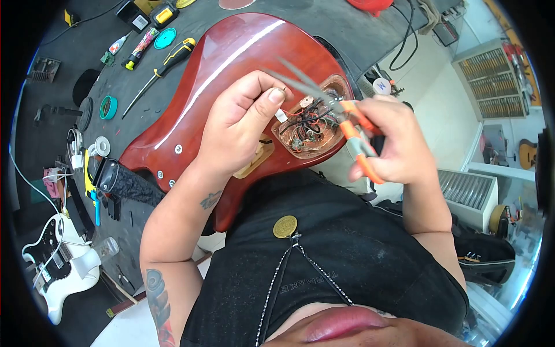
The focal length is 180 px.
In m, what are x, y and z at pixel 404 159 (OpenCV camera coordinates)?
(0.150, -0.016, 0.176)

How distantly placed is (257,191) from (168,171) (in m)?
0.192

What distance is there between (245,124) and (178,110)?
0.169 meters

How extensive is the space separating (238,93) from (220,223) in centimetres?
22.2

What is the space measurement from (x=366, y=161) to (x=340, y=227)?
0.111 metres

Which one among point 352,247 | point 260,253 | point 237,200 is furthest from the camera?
point 237,200

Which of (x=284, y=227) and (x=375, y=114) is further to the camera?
(x=284, y=227)

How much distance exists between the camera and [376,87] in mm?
918

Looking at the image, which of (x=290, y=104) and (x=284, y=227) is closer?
(x=290, y=104)

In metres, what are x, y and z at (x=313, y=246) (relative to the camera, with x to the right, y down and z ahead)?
(0.047, 0.104, 0.232)

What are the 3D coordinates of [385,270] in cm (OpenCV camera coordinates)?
(12.6, 11.8, 16.1)

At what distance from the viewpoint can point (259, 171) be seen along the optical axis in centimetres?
26.9

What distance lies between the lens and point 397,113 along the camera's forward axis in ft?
0.547

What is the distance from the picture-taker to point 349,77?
0.279m

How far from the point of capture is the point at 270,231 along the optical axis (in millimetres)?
290

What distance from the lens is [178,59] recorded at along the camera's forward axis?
0.270 m

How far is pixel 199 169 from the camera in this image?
7.55 inches

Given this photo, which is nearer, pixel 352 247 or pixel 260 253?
pixel 352 247

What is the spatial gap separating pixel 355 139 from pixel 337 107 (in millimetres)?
40

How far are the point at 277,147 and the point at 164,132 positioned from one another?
0.659ft

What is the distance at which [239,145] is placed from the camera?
0.169 metres

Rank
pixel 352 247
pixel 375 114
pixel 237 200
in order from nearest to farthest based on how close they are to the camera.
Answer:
1. pixel 375 114
2. pixel 352 247
3. pixel 237 200

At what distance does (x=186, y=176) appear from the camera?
20.0 cm
